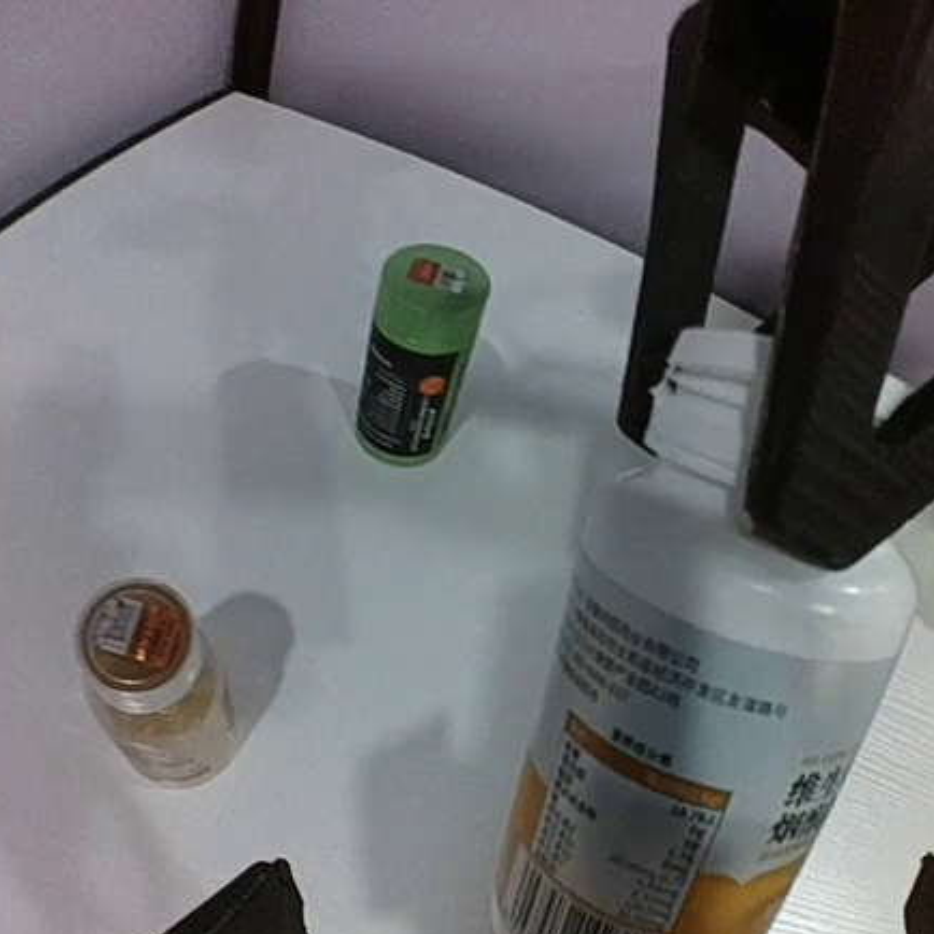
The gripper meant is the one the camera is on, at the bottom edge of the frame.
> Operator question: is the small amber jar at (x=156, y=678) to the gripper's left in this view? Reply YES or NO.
YES.
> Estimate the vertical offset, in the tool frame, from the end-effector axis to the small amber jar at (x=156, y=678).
3.1 centimeters down.
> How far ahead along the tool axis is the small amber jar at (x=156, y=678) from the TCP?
Around 8.8 centimeters.
